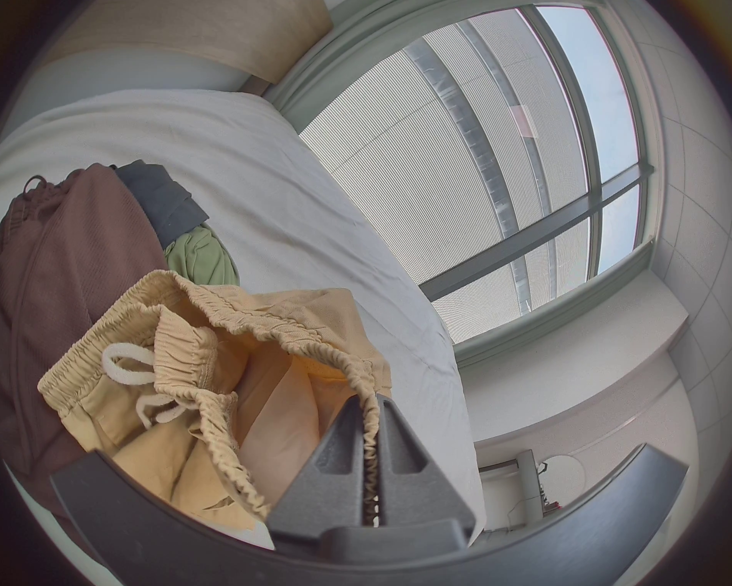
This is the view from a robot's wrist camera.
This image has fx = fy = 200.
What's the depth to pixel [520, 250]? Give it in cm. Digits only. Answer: 115.1
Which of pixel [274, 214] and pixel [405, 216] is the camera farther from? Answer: pixel [405, 216]
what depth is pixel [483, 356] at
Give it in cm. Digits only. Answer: 172.8
